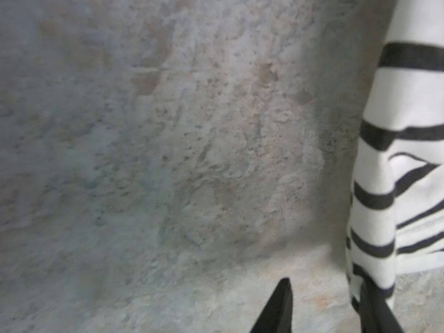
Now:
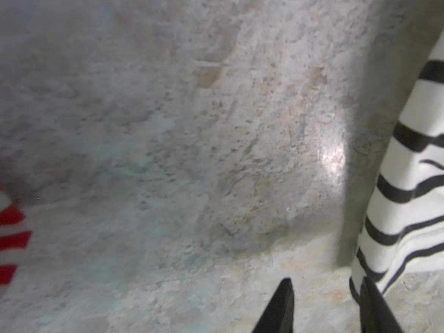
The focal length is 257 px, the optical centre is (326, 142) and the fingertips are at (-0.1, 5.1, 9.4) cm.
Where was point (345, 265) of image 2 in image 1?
[326, 269]
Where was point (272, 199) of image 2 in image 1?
[236, 206]
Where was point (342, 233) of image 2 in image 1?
[317, 236]
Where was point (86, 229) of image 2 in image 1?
[43, 249]
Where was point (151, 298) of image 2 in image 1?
[122, 315]
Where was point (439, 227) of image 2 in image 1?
[422, 223]
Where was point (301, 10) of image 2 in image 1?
[238, 4]
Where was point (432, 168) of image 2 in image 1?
[408, 160]
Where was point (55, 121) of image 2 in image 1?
out of view
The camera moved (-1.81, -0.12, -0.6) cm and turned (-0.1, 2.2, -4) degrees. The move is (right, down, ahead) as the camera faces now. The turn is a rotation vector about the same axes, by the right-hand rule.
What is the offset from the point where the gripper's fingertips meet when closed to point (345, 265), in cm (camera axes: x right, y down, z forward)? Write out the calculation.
Same point in image 1: (326, 269)
Lens distortion: small
Corrected for the turn = (326, 269) rotated by (0.1, -2.2, 4) degrees = (307, 268)
Parallax in x = 307 - 345 = -38 px
Pixels from centre = 307 - 326 = -19 px
Depth = (focal length × move right - pixels from centre × move ahead) / parallax = (257 × (-1.81) - (-19) × (-0.6)) / (-38) = (-465.17 - 11.4) / (-38) = -476.57 / (-38) = 12.5 cm
Right of the camera ≈ 0.9 cm
Down from the camera ≈ 5.6 cm
From the fingertips = (right, down, depth) - fingertips = (0.9, 5.6, 12.5) - (-0.1, 5.1, 9.4) = (1.0, 0.5, 3.1) cm
Between the fingers? no
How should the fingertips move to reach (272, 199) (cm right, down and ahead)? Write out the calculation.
Same point in image 1: (236, 206)
Lens distortion: small
Corrected for the turn = (236, 206) rotated by (0.1, -2.2, 4) degrees = (220, 200)
Parallax in x = 220 - 272 = -52 px
Pixels from centre = 220 - 326 = -106 px
Depth = (focal length × move right - pixels from centre × move ahead) / parallax = (257 × (-1.81) - (-106) × (-0.6)) / (-52) = (-465.17 - 63.6) / (-52) = -528.77 / (-52) = 10.2 cm
Right of the camera ≈ -2.1 cm
Down from the camera ≈ 2.1 cm
From the fingertips = (right, down, depth) - fingertips = (-2.1, 2.1, 10.2) - (-0.1, 5.1, 9.4) = (-2.0, -3.0, 0.8) cm
Between the fingers? no
